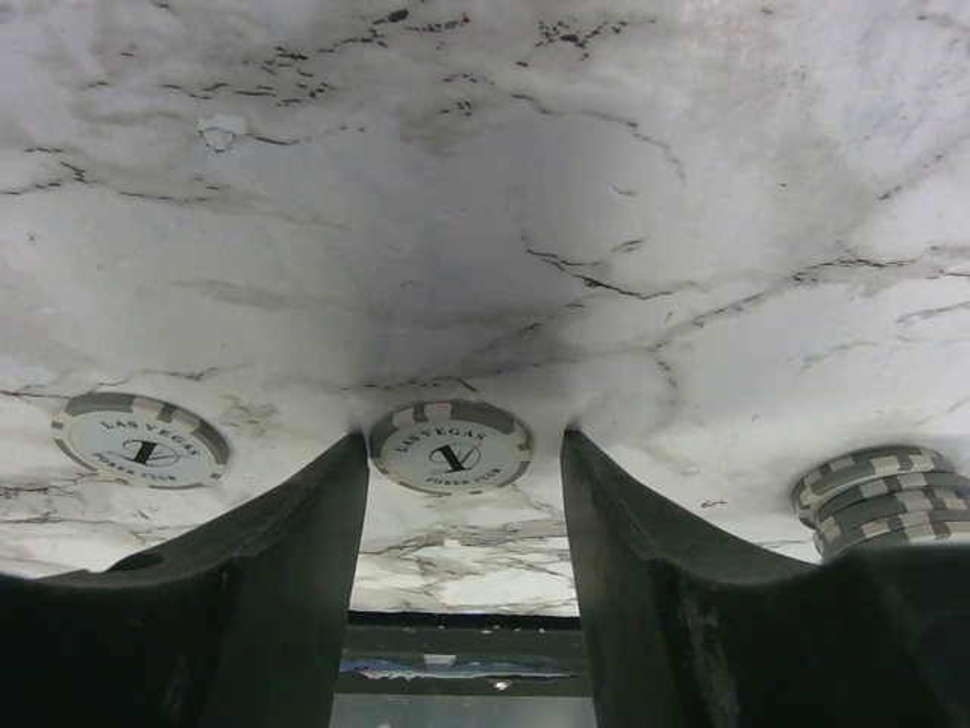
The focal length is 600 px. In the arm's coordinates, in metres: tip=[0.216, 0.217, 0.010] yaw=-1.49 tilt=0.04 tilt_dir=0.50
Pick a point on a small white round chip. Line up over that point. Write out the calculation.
Small white round chip: at (450, 446)
Going straight down, the gripper lands at: (464, 445)
Error right in the picture ≈ -0.003 m
Error up in the picture ≈ 0.004 m
Picture right, in the arm's axes = (cos(yaw), sin(yaw)) = (cos(-1.49), sin(-1.49)) = (0.081, -0.997)
Picture up, in the arm's axes = (-sin(yaw), cos(yaw)) = (0.997, 0.081)
Move = error right * picture right + error up * picture up = -0.003 * (0.081, -0.997) + 0.004 * (0.997, 0.081) = (0.004, 0.003) m
Target = tip + move = (0.216, 0.217) + (0.004, 0.003) = (0.220, 0.220) m
Length of the move = sqrt(0.004^2 + 0.003^2) = 0.005 m
Lined up already (within 0.02 m)? 0.005 < 0.02, so yes
